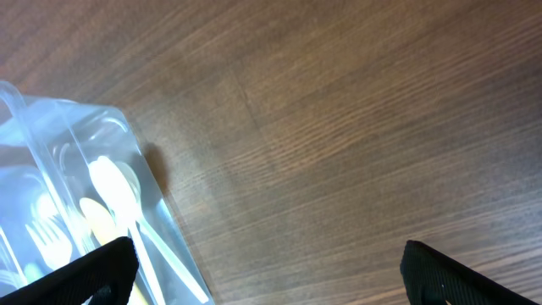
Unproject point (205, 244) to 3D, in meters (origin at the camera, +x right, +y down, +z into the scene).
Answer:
(-0.060, 0.088, 0.261)

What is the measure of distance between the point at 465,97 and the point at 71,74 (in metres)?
0.35

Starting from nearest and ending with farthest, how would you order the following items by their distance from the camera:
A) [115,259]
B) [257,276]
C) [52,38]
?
[115,259], [257,276], [52,38]

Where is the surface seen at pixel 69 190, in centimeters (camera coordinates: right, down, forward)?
(-21.8, 4.2, 29.7)

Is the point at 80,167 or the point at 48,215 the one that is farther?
the point at 48,215

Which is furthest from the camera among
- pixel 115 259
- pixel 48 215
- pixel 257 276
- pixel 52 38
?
pixel 48 215

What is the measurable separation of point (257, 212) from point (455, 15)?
0.683 ft

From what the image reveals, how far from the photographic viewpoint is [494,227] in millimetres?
195

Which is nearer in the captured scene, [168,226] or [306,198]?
[306,198]

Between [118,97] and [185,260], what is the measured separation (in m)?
0.17

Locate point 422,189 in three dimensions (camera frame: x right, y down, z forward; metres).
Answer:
(0.115, 0.028, 0.205)

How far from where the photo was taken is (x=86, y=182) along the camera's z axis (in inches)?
11.33

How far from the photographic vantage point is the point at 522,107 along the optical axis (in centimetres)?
18.2

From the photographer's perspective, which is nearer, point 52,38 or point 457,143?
point 457,143

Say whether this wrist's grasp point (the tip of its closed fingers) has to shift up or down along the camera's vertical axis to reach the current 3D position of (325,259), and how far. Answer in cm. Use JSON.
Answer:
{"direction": "down", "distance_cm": 5.6}

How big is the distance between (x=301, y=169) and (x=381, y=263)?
0.327ft

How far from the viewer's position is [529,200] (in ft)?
0.62

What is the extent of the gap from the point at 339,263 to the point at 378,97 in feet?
0.46

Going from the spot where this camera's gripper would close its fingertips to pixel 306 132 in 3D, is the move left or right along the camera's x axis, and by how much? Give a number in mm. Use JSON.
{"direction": "right", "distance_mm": 31}

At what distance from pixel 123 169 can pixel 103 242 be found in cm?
8.9

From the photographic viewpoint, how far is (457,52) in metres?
0.19

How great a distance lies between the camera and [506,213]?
0.631 feet

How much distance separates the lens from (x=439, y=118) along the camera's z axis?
0.643 feet

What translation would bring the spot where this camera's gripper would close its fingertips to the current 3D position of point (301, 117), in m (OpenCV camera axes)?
(0.026, -0.062, 0.127)

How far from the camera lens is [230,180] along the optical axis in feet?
0.81

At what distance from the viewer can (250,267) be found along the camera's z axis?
251 mm

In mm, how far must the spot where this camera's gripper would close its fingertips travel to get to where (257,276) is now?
175
